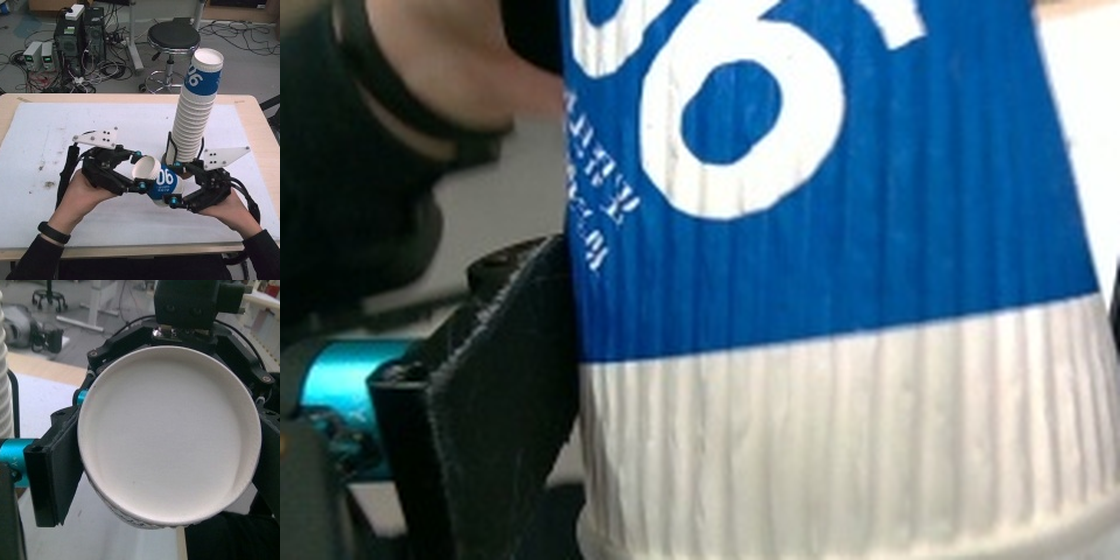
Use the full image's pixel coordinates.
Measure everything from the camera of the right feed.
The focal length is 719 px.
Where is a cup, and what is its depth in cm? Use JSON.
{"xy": [831, 251], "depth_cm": 7.4}
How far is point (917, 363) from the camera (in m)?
0.073
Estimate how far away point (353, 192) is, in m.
0.281
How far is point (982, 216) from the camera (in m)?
0.075
